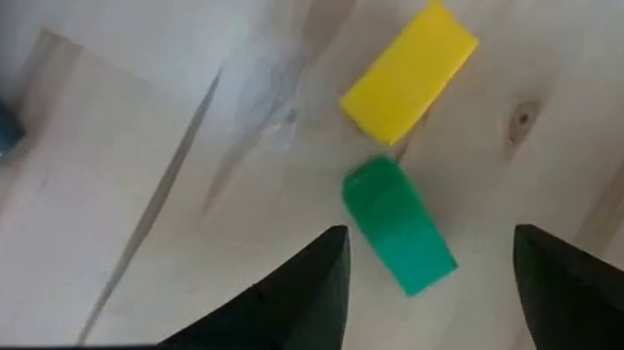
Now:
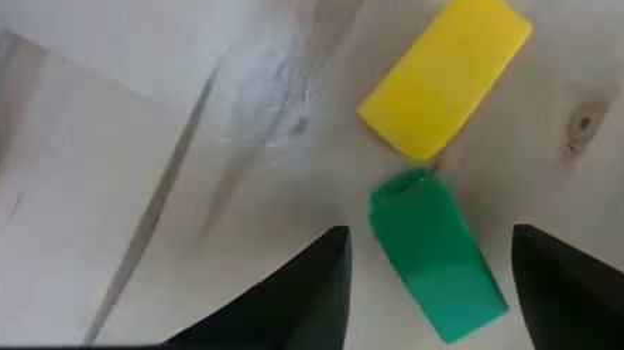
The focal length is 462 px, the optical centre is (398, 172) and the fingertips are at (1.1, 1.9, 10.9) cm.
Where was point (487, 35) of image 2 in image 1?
[441, 49]
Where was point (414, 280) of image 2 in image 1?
[380, 244]
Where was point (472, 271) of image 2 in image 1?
[428, 234]
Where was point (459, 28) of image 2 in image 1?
[420, 43]
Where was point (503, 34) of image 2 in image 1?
[454, 48]
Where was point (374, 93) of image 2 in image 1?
[352, 90]
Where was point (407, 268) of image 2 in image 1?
[375, 235]
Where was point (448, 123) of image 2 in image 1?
[409, 116]
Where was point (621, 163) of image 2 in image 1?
[552, 153]
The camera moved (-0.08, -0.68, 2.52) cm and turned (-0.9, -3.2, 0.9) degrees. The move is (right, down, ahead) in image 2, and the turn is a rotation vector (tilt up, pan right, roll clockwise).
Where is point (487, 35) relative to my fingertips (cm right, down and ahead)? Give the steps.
In image 1: (441, 49)
Lens distortion: small
With the camera's turn undone = (441, 49) rotated by (0.9, 3.2, -0.9) degrees = (465, 39)
Shift in x = 465 − 487 = -22 px
Pixels from centre = 465 − 398 = 67 px
Depth = (focal length × move right − pixels from centre × move ahead) ÷ shift = (462 × (-0.08) − 67 × 2.52) ÷ (-22) = (-36.96 − 168.84) ÷ (-22) = -205.8 ÷ (-22) = 9.4 cm
Right of the camera = (x − centre x) × depth ÷ focal length = (487 − 398) × 9.4 ÷ 462 = 1.8 cm
Down from the camera = (y − centre y) × depth ÷ focal length = (35 − 172) × 9.4 ÷ 462 = -2.8 cm
From the fingertips = (right, down, depth) − fingertips = (1.8, -2.8, 9.4) − (1.1, 1.9, 10.9) = (0.7, -4.7, -1.5) cm
If I closed now, would that point be between the fingertips? no
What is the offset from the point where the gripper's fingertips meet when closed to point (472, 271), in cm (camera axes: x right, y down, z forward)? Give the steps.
In image 1: (428, 234)
Lens distortion: small
With the camera's turn undone = (428, 234) rotated by (0.9, 3.2, -0.9) degrees = (455, 226)
Shift in y = 226 − 271 = -45 px
Pixels from centre = 226 − 172 = 54 px
Depth = (focal length × move down − pixels from centre × move ahead) ÷ shift = (462 × (-0.68) − 54 × 2.52) ÷ (-45) = (-314.16 − 136.08) ÷ (-45) = -450.24 ÷ (-45) = 10.0 cm
Right of the camera = (x − centre x) × depth ÷ focal length = (472 − 398) × 10.0 ÷ 462 = 1.6 cm
Down from the camera = (y − centre y) × depth ÷ focal length = (271 − 172) × 10.0 ÷ 462 = 2.1 cm
From the fingertips = (right, down, depth) − fingertips = (1.6, 2.1, 10.0) − (1.1, 1.9, 10.9) = (0.5, 0.2, -0.9) cm
If I closed now, would that point be between the fingertips? yes
